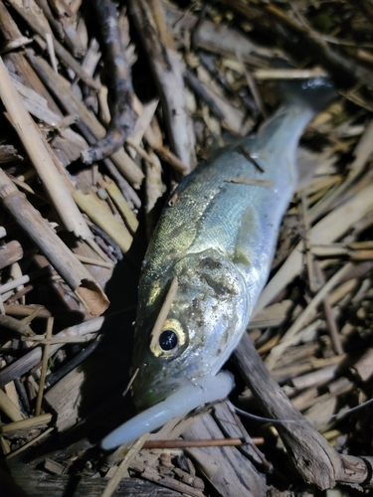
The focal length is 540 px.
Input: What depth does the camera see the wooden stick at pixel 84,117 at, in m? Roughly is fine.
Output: Approx. 0.25 m
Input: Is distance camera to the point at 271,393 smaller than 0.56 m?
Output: Yes
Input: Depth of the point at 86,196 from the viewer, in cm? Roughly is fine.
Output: Approx. 24 cm
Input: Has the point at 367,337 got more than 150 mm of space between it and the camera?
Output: Yes
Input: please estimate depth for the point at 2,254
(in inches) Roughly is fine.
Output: Approx. 9 in
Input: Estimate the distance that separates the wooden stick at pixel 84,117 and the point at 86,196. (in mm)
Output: Approx. 37 mm
